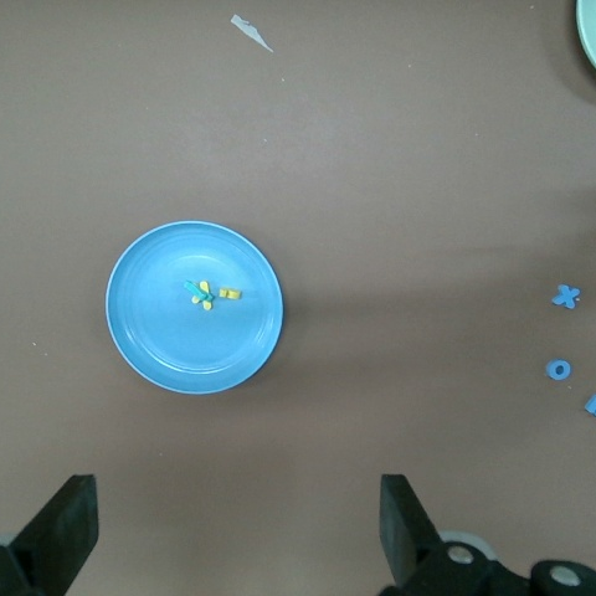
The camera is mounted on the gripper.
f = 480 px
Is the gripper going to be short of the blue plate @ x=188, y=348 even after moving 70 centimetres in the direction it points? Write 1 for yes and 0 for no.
0

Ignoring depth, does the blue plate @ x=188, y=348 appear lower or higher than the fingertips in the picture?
higher

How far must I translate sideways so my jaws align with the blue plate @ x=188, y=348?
8.7 centimetres to the left

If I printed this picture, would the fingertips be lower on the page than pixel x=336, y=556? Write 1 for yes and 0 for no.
0

